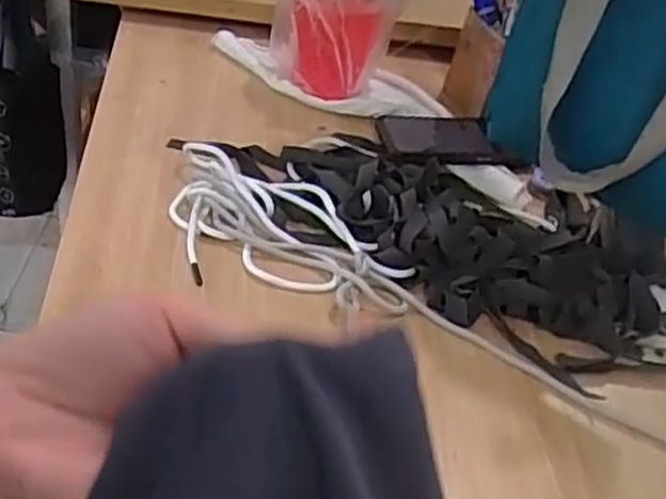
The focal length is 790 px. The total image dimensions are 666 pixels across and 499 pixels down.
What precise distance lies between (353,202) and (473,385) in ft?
0.631

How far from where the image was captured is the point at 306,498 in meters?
0.207

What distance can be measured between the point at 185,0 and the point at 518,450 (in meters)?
0.702

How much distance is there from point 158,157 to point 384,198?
0.756ft

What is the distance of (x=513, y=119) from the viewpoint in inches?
24.52

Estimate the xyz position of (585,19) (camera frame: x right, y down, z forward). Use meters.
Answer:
(0.162, -0.152, 0.555)

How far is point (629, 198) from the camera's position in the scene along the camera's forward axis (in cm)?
59.2

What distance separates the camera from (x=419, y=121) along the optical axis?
88.0cm

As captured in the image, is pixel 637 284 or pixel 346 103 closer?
pixel 637 284

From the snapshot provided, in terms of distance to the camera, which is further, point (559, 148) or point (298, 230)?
point (298, 230)

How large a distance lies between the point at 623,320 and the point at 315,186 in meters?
0.273

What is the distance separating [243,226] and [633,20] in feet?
1.086

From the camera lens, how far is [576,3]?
55.4 cm

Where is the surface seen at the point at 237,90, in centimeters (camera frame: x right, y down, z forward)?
(-11.6, -18.7, 92.4)

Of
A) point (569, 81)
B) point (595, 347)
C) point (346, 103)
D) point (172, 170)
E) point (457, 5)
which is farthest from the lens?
point (457, 5)

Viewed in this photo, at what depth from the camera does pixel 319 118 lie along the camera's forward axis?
88.1 centimetres

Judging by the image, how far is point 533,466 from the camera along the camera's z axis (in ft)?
1.790

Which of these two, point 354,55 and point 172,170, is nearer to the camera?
point 172,170

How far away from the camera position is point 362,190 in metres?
0.699

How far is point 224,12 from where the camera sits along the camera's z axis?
1.002 meters

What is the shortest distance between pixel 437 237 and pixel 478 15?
347 millimetres

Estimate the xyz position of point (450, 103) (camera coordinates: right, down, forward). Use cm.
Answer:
(13.4, -17.2, 97.0)

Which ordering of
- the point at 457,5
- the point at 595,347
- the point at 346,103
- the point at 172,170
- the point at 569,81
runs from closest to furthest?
the point at 569,81
the point at 595,347
the point at 172,170
the point at 346,103
the point at 457,5
